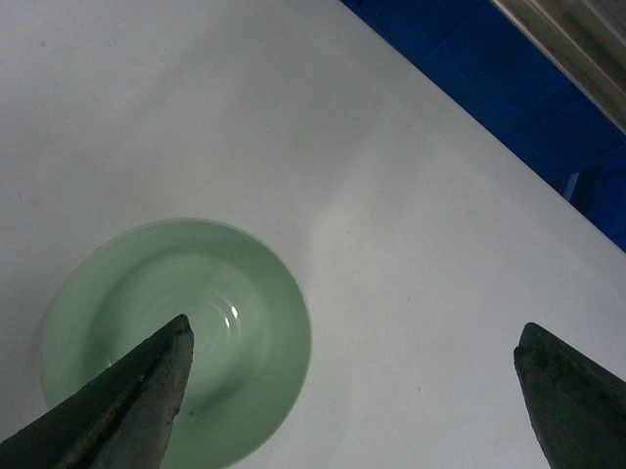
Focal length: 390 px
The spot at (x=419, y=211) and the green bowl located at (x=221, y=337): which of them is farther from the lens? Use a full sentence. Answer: Of the two, the spot at (x=419, y=211) and the green bowl located at (x=221, y=337), the farther is the spot at (x=419, y=211).
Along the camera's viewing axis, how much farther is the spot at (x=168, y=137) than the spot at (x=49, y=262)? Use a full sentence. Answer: The spot at (x=168, y=137) is more remote from the camera than the spot at (x=49, y=262) by 3.1 cm.
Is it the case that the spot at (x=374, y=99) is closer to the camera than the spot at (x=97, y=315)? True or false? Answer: false
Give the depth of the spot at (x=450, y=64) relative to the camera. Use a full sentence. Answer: From the viewpoint of this photo, the spot at (x=450, y=64) is 58.5 cm away.
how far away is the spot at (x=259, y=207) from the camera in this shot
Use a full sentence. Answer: From the viewpoint of this photo, the spot at (x=259, y=207) is 24.4 cm away.
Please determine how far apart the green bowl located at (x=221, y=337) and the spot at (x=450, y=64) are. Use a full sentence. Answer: The green bowl located at (x=221, y=337) and the spot at (x=450, y=64) sit about 54.5 cm from each other.
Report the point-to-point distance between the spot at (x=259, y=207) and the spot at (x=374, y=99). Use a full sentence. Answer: The Euclidean distance from the spot at (x=259, y=207) to the spot at (x=374, y=99) measures 12.4 cm.
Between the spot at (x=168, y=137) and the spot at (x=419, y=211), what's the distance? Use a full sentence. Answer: The vector from the spot at (x=168, y=137) to the spot at (x=419, y=211) has a length of 17.6 cm.
